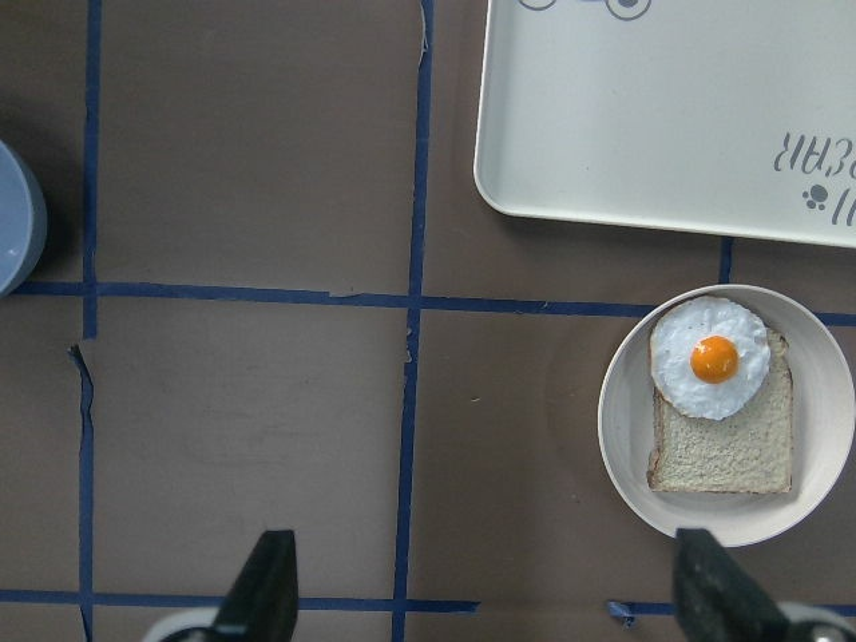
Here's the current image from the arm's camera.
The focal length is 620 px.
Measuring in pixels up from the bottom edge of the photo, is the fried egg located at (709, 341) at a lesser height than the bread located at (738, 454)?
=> No.
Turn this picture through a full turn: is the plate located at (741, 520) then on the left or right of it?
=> Right.
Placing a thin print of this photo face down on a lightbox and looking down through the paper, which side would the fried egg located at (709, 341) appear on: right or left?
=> Left.
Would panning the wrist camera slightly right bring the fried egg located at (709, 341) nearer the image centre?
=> Yes.
